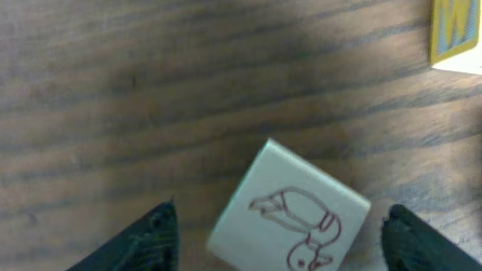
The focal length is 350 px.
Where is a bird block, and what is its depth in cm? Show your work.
Pixel: (286, 228)
Edges: (236, 193), (343, 258)
Span in the image = sqrt((343 - 236)**2 + (258 - 193)**2) = 125 px
True span ~ 3.0 cm
Distance = focal length * true span / span in the image = 350 * 3.0 / 125 = 8.4 cm
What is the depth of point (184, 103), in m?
0.116
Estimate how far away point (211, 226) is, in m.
0.112
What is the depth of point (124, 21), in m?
0.119
